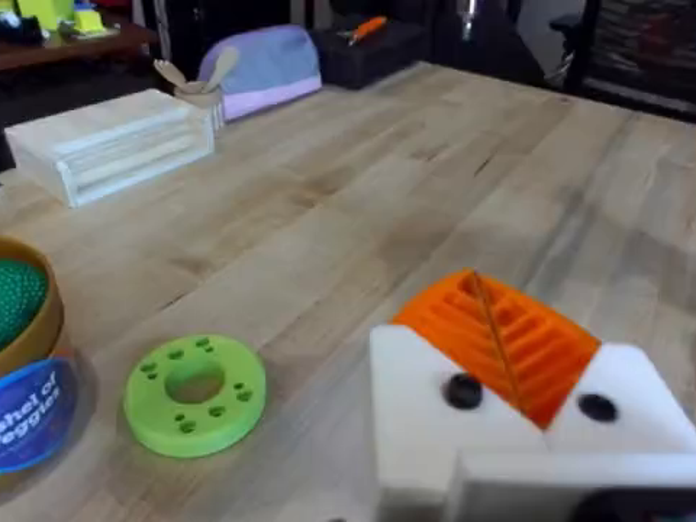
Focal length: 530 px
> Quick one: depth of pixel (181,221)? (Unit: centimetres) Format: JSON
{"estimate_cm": 52.7}
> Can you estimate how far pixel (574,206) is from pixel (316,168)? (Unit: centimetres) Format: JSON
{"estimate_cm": 29.6}
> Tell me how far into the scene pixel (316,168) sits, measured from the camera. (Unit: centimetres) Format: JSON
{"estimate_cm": 63.4}
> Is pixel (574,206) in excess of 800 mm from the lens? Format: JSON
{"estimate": false}
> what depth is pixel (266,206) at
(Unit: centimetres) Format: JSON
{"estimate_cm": 55.7}
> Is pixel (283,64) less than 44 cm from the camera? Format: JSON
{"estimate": false}
